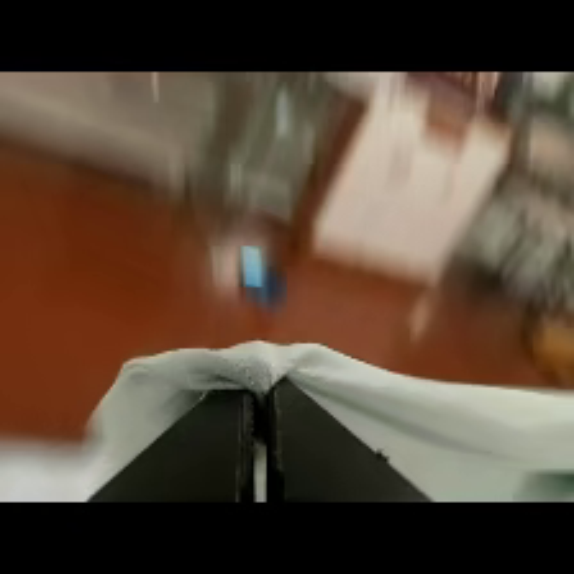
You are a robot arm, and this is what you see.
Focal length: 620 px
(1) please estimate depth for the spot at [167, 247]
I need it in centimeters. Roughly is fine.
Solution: 119 centimeters
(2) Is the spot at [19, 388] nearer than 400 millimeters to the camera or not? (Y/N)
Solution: N
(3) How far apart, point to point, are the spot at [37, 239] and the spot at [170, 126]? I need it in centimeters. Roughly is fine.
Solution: 56 centimeters
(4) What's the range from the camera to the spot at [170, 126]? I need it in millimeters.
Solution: 1471 millimeters
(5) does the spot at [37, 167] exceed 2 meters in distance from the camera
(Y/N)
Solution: N
